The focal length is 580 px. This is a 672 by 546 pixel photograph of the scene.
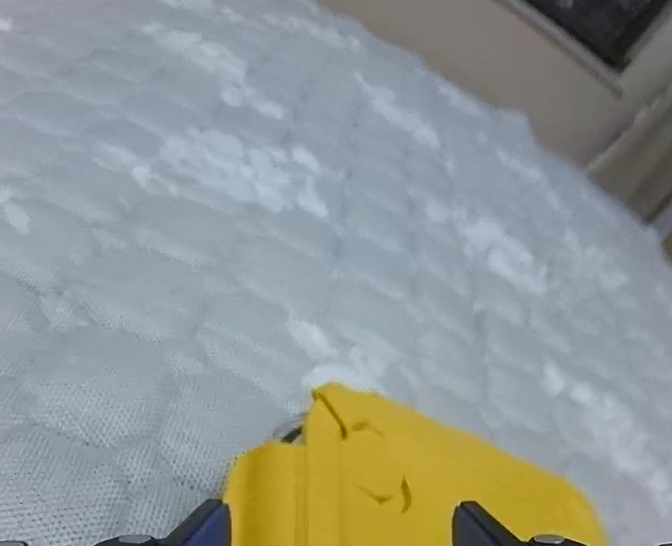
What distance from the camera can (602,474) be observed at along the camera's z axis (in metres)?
0.430

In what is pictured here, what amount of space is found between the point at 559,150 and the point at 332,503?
7.106 ft

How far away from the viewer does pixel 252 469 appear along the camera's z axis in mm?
181

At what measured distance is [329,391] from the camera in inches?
8.87

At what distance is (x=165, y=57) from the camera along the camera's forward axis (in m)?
0.563

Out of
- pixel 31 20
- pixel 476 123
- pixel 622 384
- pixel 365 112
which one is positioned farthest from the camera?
pixel 476 123

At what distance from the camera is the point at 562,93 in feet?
6.513

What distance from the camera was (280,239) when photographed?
426 mm

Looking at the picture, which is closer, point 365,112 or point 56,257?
point 56,257

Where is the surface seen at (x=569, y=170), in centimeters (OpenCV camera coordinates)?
(52.7, -24.9, 123.6)

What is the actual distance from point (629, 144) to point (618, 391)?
5.481ft

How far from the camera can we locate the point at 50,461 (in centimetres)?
21.6

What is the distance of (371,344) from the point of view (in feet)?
1.283

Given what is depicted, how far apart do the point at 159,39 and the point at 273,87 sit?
0.471 feet

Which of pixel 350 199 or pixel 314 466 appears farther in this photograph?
pixel 350 199

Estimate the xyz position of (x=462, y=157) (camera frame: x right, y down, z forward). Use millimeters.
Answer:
(181, -172, 819)

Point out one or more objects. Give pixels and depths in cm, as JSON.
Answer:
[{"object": "bed", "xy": [28, 211], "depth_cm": 31.3}, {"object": "yellow cloth", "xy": [415, 504], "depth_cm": 20.6}]

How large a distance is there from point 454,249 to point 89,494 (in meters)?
0.438
